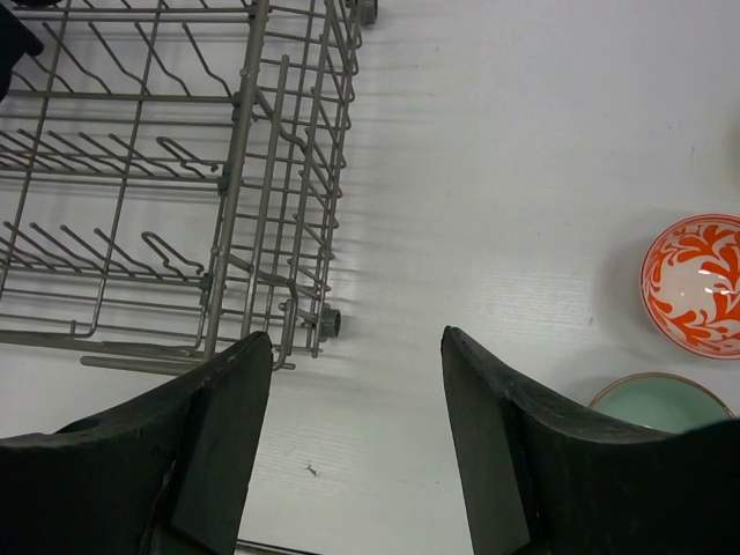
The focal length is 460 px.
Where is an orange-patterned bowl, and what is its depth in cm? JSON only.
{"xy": [689, 278], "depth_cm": 39.1}
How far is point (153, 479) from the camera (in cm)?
7.0
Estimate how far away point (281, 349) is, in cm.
28.7
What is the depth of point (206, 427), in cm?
9.0
